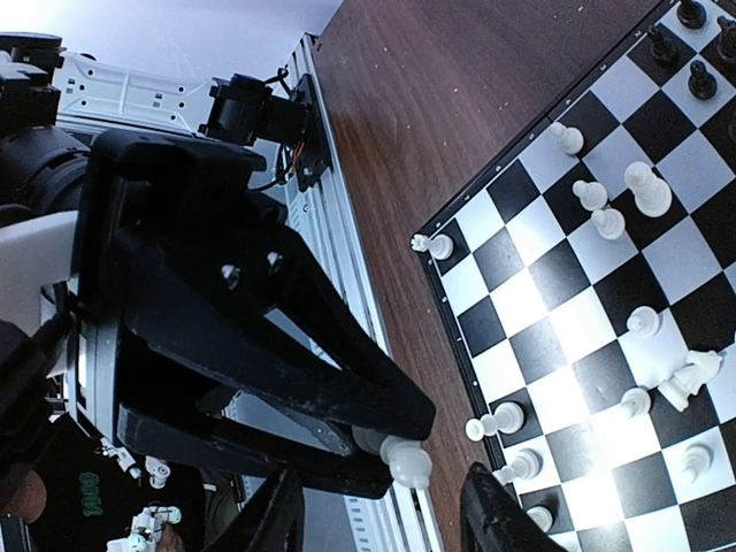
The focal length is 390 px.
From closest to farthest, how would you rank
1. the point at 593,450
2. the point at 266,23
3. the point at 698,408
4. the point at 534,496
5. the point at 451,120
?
the point at 698,408, the point at 593,450, the point at 534,496, the point at 451,120, the point at 266,23

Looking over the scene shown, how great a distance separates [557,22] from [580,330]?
21.4 cm

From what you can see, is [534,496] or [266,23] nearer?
[534,496]

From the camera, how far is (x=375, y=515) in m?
0.328

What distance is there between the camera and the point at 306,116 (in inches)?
19.36

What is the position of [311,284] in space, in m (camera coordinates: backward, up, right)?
(-0.118, -0.004, -0.019)

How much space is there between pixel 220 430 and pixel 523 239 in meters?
0.196

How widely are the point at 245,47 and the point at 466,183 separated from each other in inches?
21.19

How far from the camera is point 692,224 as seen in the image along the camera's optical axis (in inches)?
5.57

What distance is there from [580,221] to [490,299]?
0.249 feet

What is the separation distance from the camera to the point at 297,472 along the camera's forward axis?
8.9 cm

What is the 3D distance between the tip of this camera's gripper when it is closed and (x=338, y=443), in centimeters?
2.2

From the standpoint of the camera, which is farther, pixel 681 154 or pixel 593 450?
pixel 593 450

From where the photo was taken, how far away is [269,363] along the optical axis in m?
0.080

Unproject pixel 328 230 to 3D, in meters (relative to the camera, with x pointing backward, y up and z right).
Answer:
(-0.446, 0.049, -0.052)

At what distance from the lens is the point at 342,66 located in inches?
18.34

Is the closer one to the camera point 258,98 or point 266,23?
point 258,98

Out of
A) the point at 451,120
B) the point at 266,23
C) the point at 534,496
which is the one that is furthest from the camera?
the point at 266,23

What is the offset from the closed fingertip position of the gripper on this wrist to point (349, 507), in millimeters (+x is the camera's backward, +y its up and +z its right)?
(-272, -195, -28)

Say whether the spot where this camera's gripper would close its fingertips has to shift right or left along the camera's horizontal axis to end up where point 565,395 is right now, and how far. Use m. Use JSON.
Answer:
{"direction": "right", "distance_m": 0.104}

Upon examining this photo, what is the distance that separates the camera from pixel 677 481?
13.0 cm

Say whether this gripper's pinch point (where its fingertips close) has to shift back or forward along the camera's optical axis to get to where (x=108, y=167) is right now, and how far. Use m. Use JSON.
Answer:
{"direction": "back", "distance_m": 0.017}

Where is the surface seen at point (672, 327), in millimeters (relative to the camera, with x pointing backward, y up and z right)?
(-147, -26, 142)

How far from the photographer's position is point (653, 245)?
0.158 metres

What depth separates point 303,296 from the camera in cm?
11.9

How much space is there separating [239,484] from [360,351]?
68.8 centimetres

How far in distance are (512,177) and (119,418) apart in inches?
9.36
